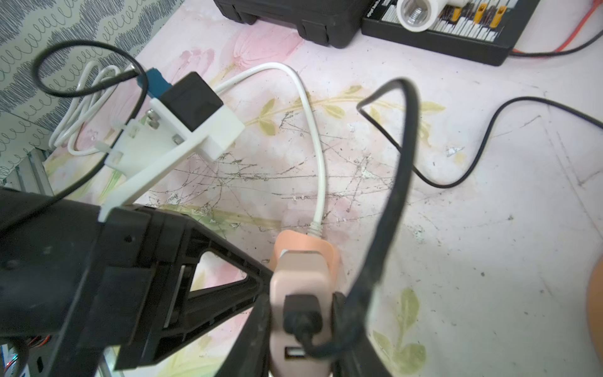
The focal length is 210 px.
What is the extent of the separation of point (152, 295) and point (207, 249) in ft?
0.101

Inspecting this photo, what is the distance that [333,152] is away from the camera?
0.215 metres

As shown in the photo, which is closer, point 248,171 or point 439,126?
point 439,126

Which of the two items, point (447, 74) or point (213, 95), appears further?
point (447, 74)

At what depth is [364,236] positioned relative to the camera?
18.1 cm

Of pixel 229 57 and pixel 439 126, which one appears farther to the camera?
pixel 229 57

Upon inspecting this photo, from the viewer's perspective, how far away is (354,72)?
9.40 inches

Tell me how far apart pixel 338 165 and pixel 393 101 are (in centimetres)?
8.3

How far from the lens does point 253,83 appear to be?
0.281 metres

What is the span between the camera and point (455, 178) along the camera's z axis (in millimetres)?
175

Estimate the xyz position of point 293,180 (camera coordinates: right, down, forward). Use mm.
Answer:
(-5, -4, 218)

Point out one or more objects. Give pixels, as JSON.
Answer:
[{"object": "black cable", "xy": [406, 147]}]

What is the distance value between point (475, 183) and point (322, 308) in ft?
0.543

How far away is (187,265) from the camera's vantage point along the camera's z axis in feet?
0.378

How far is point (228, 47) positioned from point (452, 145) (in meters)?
0.322

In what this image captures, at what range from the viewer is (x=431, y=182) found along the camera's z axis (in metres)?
0.179

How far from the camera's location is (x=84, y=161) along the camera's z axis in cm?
33.7

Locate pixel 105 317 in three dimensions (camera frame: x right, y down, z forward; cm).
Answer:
(-7.1, 4.6, 7.8)
